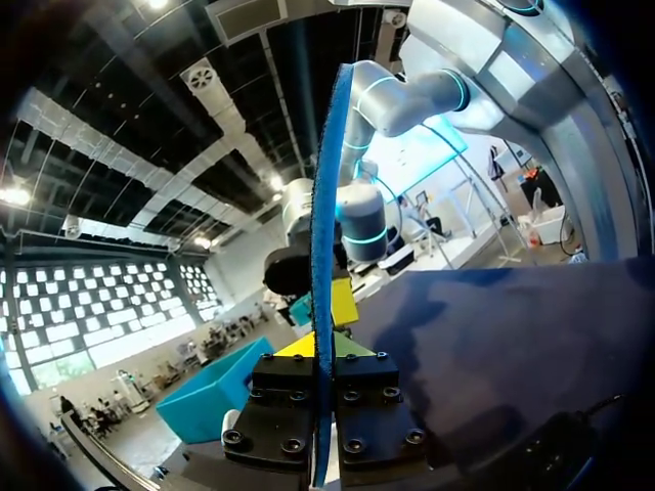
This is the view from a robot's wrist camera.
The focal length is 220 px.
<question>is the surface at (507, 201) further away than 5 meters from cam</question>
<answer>Nope</answer>
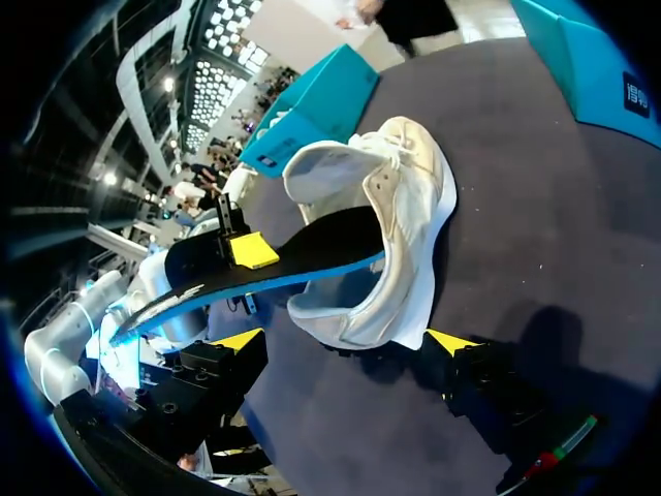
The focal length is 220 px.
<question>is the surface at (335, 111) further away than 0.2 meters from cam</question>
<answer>Yep</answer>
